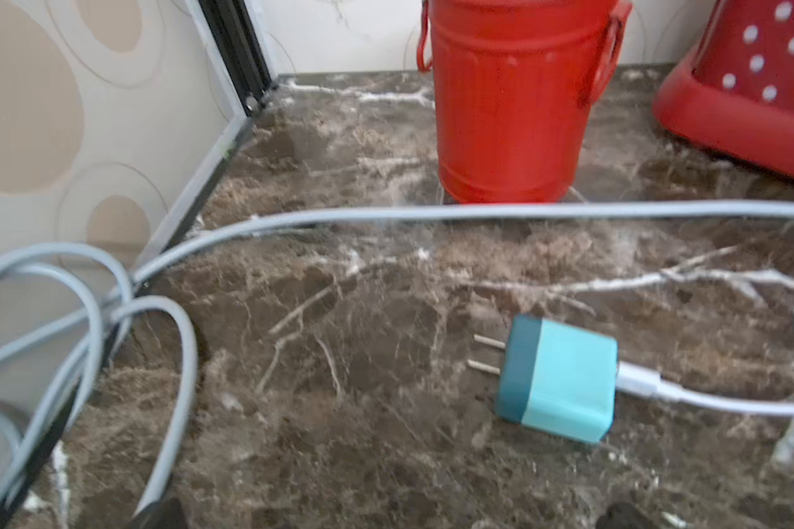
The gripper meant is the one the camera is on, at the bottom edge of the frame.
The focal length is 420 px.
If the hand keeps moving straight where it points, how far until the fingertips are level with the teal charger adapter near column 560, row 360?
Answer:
8.6 cm
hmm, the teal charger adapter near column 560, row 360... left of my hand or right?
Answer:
right
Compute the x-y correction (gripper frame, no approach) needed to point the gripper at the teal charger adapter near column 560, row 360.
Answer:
7.3 cm to the right, 2.1 cm down
